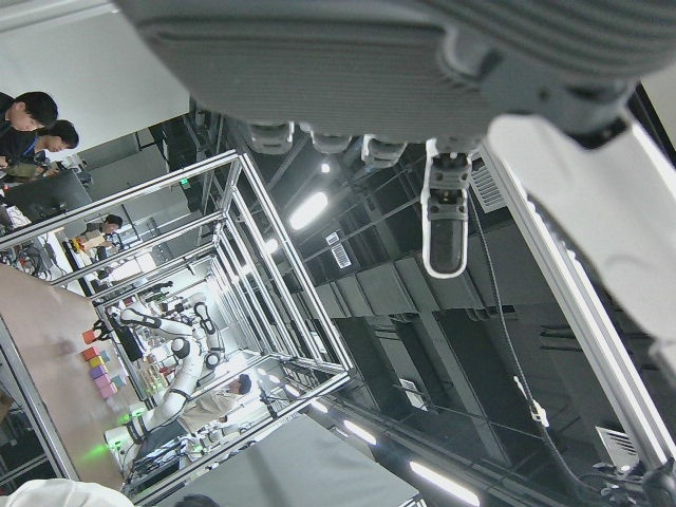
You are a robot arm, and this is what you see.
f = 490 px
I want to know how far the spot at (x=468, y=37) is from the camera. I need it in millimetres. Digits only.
75
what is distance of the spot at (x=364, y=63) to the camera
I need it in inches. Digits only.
3.2
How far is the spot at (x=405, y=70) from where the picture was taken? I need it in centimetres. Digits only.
8.2
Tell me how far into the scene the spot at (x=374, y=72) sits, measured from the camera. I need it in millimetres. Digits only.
83
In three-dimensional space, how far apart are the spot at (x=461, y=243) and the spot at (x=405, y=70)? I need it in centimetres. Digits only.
13.8
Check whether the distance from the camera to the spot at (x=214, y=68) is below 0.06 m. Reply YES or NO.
NO
